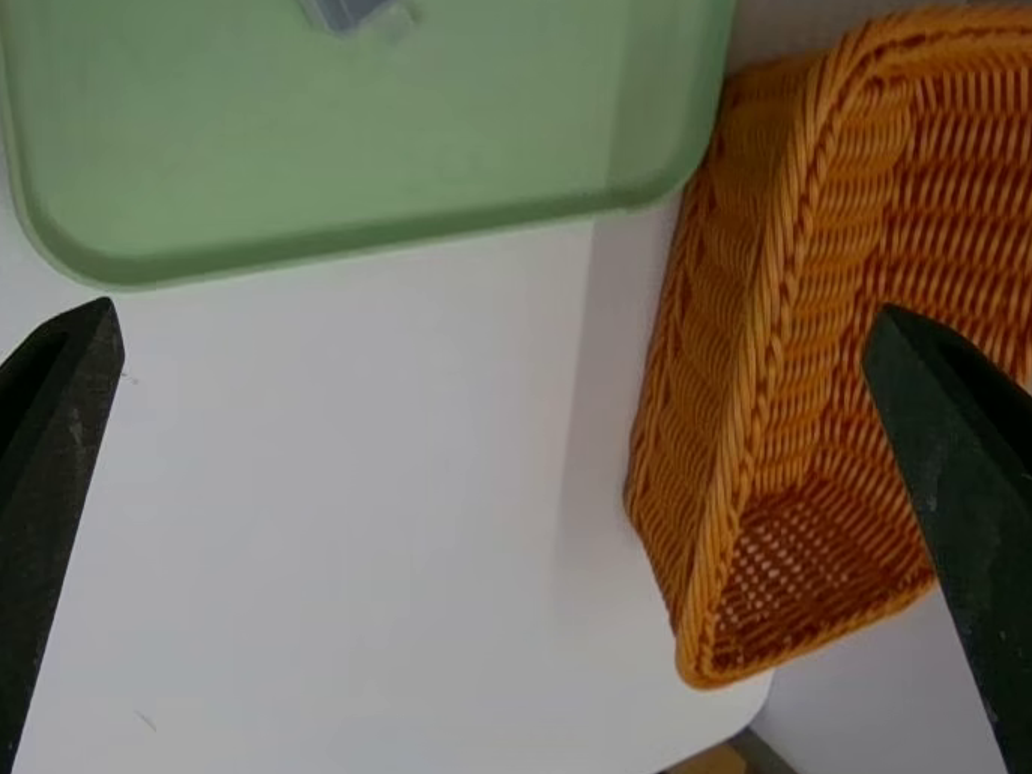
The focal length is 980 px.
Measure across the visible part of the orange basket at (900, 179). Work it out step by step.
Physical size: about 28.3 cm
Edge pixels: (703, 685), (966, 7)
Size in pixels = sqrt((966 - 703)^2 + (685 - 7)^2) = 727 px
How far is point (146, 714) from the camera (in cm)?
39.6
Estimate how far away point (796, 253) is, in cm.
33.2
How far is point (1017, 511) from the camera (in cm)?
8.5
